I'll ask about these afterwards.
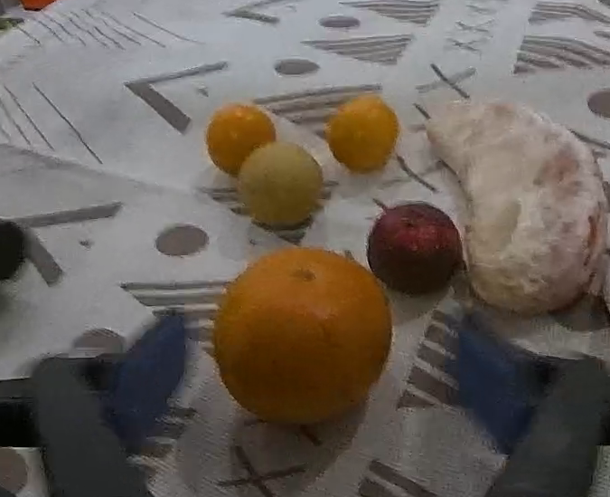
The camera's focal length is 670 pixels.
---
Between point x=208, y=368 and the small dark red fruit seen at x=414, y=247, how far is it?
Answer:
From the small dark red fruit seen at x=414, y=247 to point x=208, y=368 it is 6.4 centimetres.
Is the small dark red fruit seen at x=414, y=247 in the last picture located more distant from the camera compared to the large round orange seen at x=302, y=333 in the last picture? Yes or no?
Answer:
Yes.
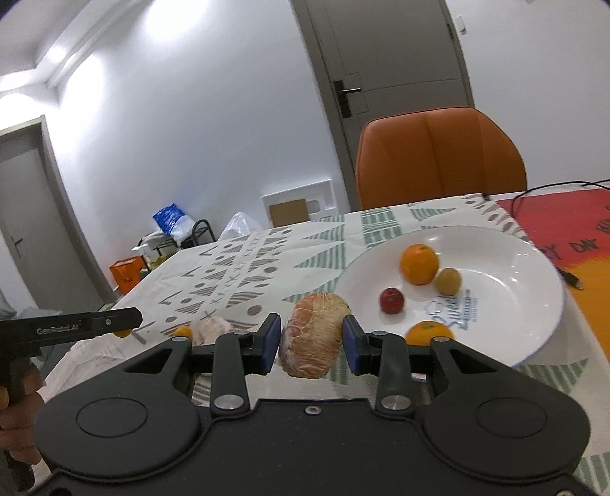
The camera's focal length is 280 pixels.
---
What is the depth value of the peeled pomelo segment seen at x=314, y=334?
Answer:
In camera coordinates, the peeled pomelo segment seen at x=314, y=334 has a depth of 12.2 centimetres.
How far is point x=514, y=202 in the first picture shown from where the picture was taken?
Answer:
The camera sees point x=514, y=202 in the first picture shown at a depth of 18.6 centimetres.
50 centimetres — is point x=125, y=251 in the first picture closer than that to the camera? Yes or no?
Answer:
Yes.
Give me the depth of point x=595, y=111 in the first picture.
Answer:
The distance between the lens and point x=595, y=111 in the first picture is 22.4 centimetres.
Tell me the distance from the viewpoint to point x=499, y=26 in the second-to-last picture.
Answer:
The depth of point x=499, y=26 in the second-to-last picture is 27.4 centimetres.
